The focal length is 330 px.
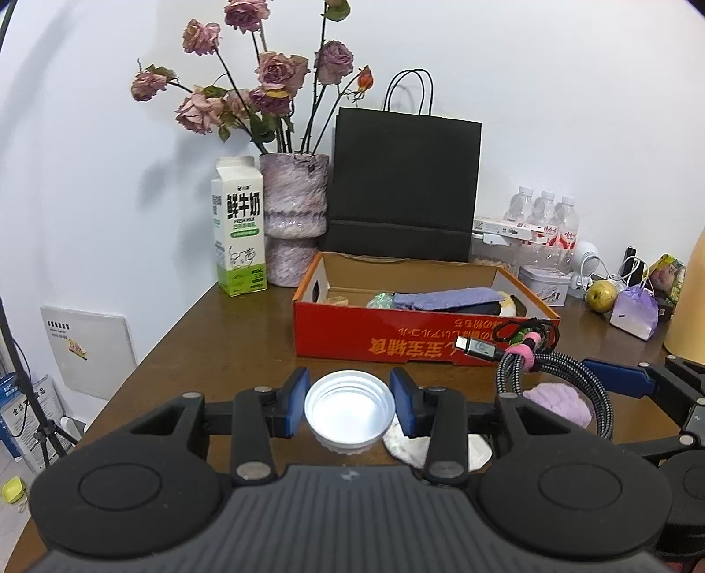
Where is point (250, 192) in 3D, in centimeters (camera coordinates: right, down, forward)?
(-16.1, -16.3, 49.6)

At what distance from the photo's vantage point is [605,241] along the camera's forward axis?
66.8 cm

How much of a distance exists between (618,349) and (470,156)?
1.379 ft

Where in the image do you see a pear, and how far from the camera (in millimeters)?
(600,296), 535 millimeters

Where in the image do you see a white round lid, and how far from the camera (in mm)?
[349, 413], 131 mm

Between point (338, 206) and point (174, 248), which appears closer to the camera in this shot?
point (338, 206)

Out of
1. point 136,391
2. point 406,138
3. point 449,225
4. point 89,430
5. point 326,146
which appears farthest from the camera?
point 326,146

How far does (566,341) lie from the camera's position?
44.3 cm

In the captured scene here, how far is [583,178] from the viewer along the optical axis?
0.613 m

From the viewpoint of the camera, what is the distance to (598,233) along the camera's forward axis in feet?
2.169

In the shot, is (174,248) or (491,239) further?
(174,248)

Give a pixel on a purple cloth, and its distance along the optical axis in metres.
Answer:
(558, 403), 0.231 metres

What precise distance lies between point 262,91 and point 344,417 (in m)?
0.438

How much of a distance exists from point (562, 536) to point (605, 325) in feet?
2.181

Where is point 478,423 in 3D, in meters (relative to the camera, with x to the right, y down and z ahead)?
(0.042, 0.043, 0.097)

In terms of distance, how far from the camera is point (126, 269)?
0.692 m

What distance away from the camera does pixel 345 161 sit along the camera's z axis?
52.0 cm

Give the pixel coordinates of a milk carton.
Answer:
[239,227]

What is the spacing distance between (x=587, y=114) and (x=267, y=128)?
733 millimetres

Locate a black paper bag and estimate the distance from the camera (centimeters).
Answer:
(403,190), 53.3 centimeters

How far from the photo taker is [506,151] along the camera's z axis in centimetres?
60.4

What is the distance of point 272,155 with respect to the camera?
1.639 feet

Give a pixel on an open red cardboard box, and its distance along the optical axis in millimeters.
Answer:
[419, 348], 366 millimeters
